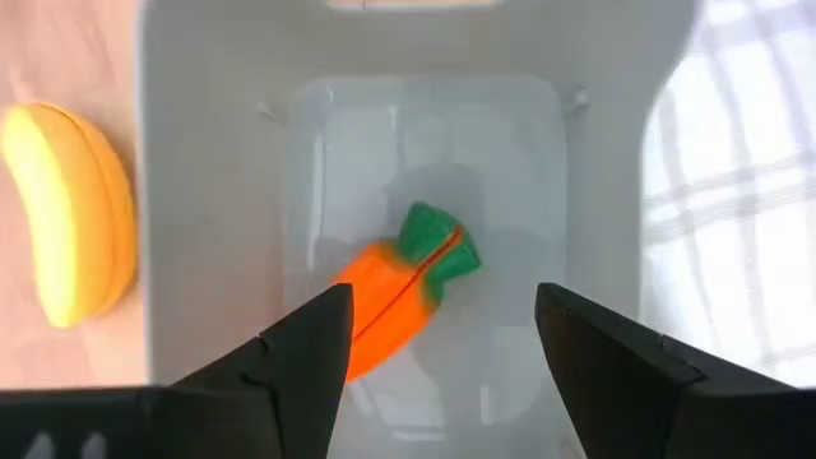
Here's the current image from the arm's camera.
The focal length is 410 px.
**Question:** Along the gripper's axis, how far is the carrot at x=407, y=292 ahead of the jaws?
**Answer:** The carrot at x=407, y=292 is 3.2 centimeters ahead.

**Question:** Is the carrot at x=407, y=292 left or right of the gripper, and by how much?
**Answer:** It's 1.2 centimeters left.

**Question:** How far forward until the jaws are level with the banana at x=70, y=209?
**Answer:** 5.4 centimeters or so.

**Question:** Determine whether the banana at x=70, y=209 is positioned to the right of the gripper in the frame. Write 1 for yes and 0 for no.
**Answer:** 0

